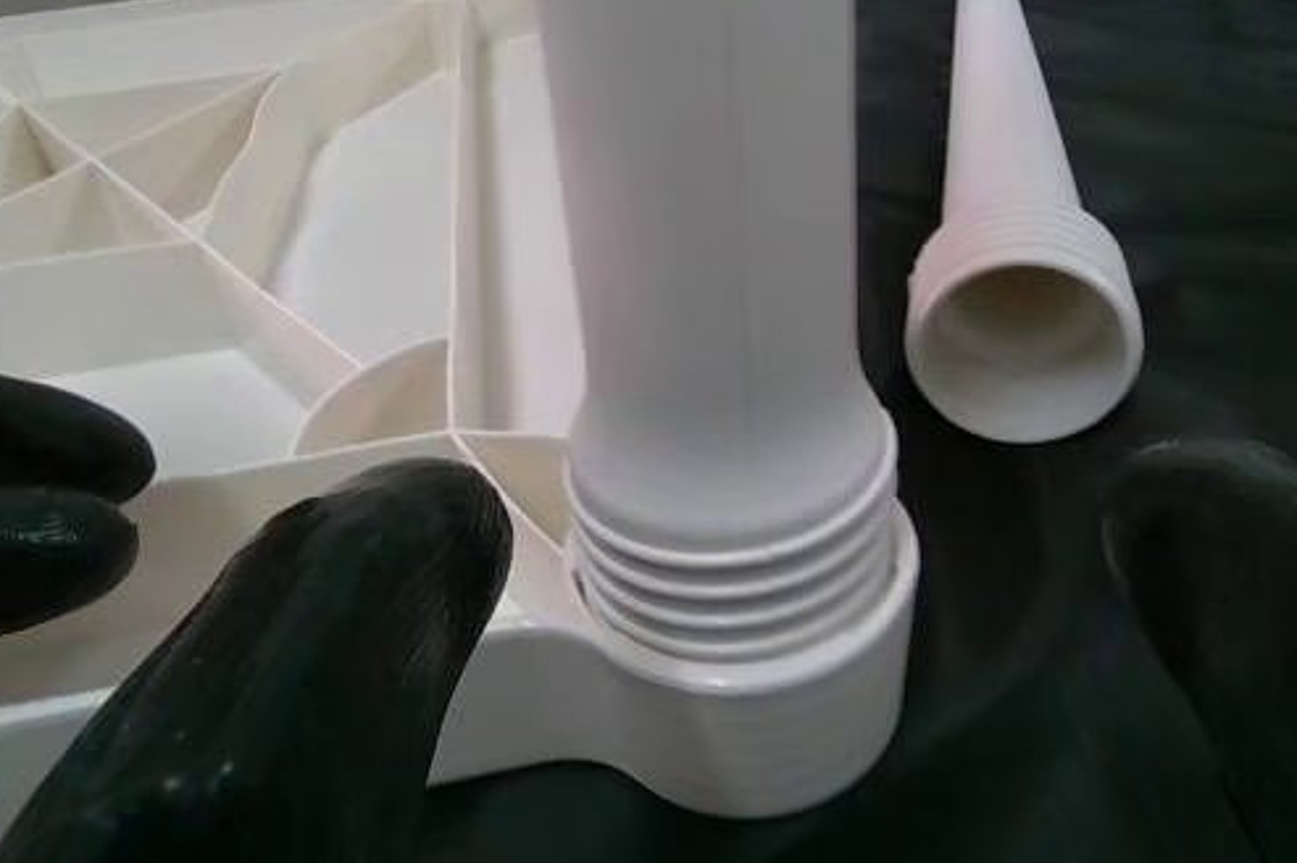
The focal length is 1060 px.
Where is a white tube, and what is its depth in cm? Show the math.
Pixel: (737, 522)
Opposite edges: (578, 279), (853, 255)
Apparent size = sqrt((853 - 578)**2 + (279 - 255)**2) = 276 px
Real size ~ 3.3 cm
Depth = focal length * real size / apparent size = 1060 * 3.3 / 276 = 12.7 cm
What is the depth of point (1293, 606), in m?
0.07
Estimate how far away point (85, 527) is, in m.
0.15
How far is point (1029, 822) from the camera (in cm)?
16.3
